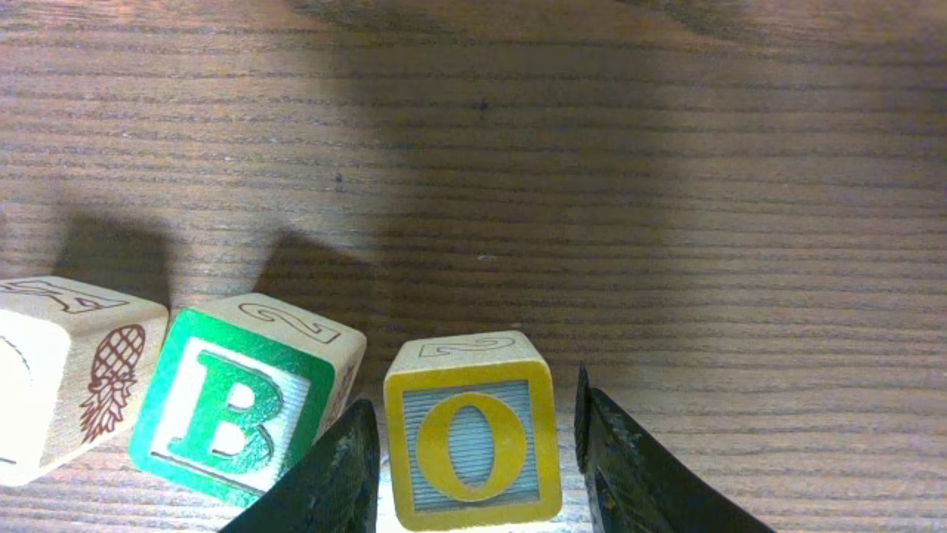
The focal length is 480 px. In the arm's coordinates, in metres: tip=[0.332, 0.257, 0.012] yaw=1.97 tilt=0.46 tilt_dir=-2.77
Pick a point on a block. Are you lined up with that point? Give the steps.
Block: at (468, 382)
Where the gripper would land: (467, 440)
Offset right in the image ≈ 0.000 m
Offset up in the image ≈ 0.014 m
Image right, in the arm's axes = (cos(yaw), sin(yaw)) = (cos(1.97), sin(1.97)) = (-0.389, 0.921)
Image up, in the arm's axes = (-sin(yaw), cos(yaw)) = (-0.921, -0.389)
Move = offset right · image right + offset up · image up = 0.000 · (-0.389, 0.921) + 0.014 · (-0.921, -0.389) = (-0.013, -0.005) m
Goal = tip + move = (0.332, 0.257) + (-0.013, -0.005) = (0.319, 0.252) m
Length of the move = √((-0.013)² + (-0.005)²) = 0.014 m
Lined up (within 0.02 m)? 0.014 < 0.02, so yes
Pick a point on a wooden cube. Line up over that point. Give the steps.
Wooden cube: at (258, 364)
Where the gripper would land: (467, 440)
Offset right in the image ≈ -0.037 m
Offset up in the image ≈ 0.017 m
Image right, in the arm's axes = (cos(yaw), sin(yaw)) = (cos(1.97), sin(1.97)) = (-0.389, 0.921)
Image up, in the arm's axes = (-sin(yaw), cos(yaw)) = (-0.921, -0.389)
Move = offset right · image right + offset up · image up = -0.037 · (-0.389, 0.921) + 0.017 · (-0.921, -0.389) = (-0.001, -0.041) m
Goal = tip + move = (0.332, 0.257) + (-0.001, -0.041) = (0.331, 0.216) m
Length of the move = √((-0.001)² + (-0.041)²) = 0.041 m
Already lined up (within 0.02 m)? 0.041 ≥ 0.02, so no
